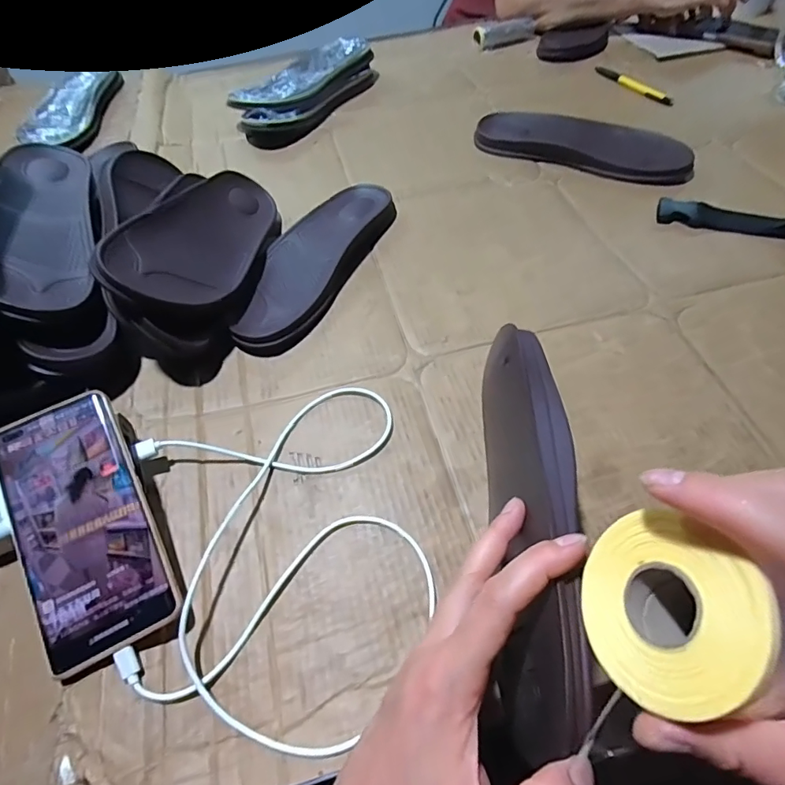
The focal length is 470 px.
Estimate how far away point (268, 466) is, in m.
0.301
